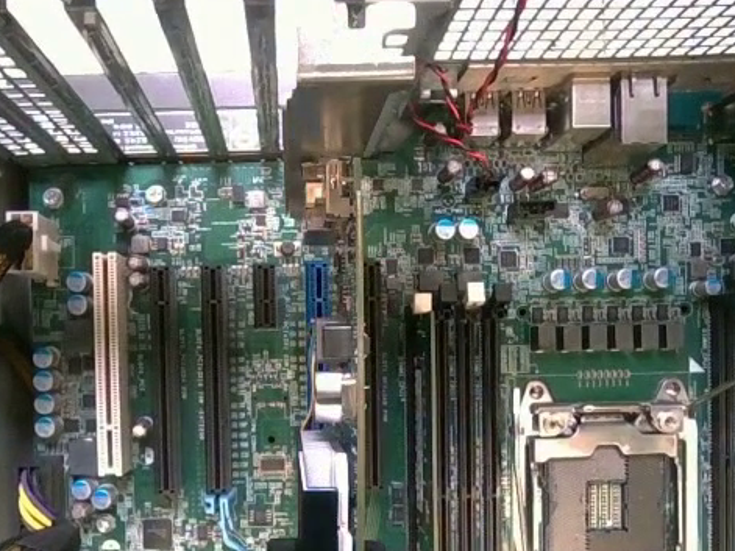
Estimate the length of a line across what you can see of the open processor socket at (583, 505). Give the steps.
Real size ≈ 7.5 cm
Edge pixels: (516, 506), (699, 504)
Size in the image = sqrt((699 - 516)^2 + (506 - 504)^2) = 183 px
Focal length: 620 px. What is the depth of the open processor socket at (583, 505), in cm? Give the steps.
Depth = focal length * real size / size in the image = 620 * 7.5 / 183 = 25.4 cm
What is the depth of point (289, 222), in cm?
24.5
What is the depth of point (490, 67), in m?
0.21
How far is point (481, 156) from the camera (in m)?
0.24
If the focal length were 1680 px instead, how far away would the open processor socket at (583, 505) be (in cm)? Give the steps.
Depth = focal length * real size / size in the image = 1680 * 7.5 / 183 = 68.9 cm
